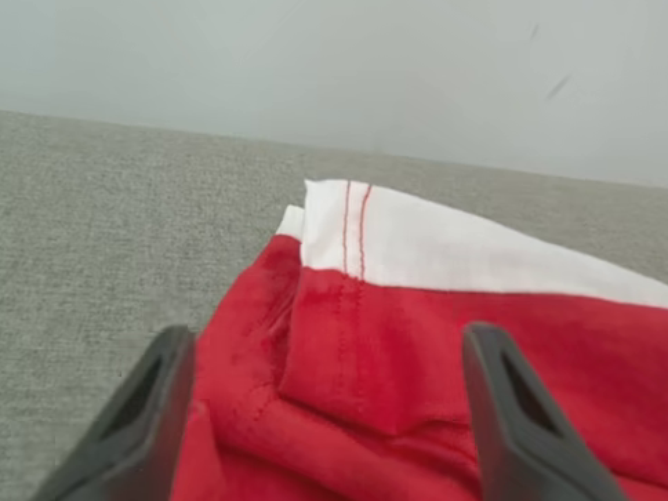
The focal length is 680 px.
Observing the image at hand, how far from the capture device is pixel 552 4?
0.46 metres

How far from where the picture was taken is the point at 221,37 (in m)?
0.43

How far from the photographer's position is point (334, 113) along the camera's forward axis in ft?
1.53

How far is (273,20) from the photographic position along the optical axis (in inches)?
17.05

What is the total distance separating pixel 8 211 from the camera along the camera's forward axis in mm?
198

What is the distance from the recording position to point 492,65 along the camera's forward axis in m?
0.47

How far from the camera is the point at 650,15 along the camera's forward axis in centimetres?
46.7

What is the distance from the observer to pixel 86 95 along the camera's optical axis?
43.5 cm

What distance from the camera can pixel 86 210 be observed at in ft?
0.68

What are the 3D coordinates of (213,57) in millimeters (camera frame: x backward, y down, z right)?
(-438, -117, -76)

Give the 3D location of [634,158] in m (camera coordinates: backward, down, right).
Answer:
(-0.518, -0.066, 0.221)
